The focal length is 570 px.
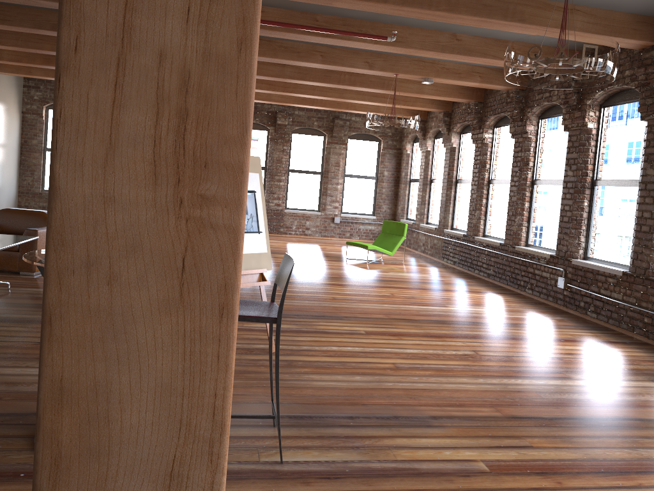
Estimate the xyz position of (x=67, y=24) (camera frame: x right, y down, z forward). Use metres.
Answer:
(-0.38, -0.28, 0.82)

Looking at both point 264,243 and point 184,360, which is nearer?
point 184,360

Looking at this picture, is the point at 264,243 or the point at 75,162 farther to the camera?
the point at 264,243

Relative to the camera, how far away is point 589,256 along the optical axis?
732 cm

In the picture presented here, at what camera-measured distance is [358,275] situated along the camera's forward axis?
9.04 metres

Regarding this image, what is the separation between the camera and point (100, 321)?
86 centimetres

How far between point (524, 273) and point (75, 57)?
846 centimetres

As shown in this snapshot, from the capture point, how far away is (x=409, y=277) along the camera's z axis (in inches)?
366

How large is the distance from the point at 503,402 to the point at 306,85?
8378 mm

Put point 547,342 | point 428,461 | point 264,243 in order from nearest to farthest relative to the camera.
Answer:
1. point 428,461
2. point 264,243
3. point 547,342

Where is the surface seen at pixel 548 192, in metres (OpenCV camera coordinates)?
(3.27, -0.40, 8.37)

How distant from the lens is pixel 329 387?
3856mm

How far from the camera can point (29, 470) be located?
2.51 metres

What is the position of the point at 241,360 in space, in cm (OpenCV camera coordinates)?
(-65, 107, 427)

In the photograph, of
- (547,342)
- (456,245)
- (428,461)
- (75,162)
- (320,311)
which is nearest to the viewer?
(75,162)

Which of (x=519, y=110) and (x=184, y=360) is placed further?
(x=519, y=110)

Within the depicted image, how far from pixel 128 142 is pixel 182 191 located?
108 mm

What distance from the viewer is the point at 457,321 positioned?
6.27 metres

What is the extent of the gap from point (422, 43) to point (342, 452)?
17.6 feet

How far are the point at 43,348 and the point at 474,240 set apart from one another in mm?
9948

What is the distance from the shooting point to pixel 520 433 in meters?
3.36

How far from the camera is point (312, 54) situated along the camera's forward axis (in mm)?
8175

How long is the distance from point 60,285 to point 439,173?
485 inches
